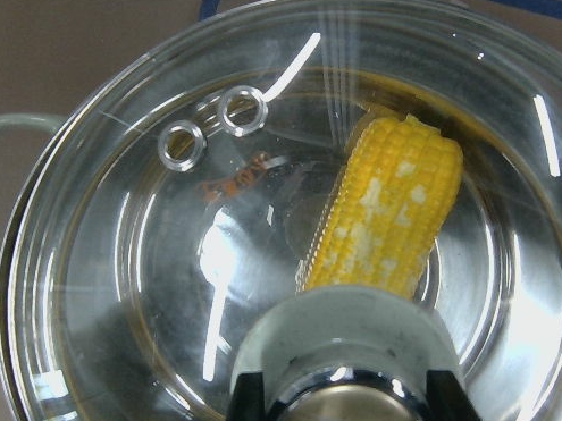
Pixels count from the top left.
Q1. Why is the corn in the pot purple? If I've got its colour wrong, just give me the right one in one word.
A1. Yellow

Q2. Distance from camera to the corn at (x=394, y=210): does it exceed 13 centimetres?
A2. yes

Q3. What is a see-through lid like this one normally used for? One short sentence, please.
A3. It covers a pot to keep in heat and steam while letting you see the food.

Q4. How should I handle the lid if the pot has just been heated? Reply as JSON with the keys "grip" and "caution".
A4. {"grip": "Hold it by the knob, using a cloth or oven mitt", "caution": "Tilt it away from you so steam escapes safely, and don't knock the glass"}

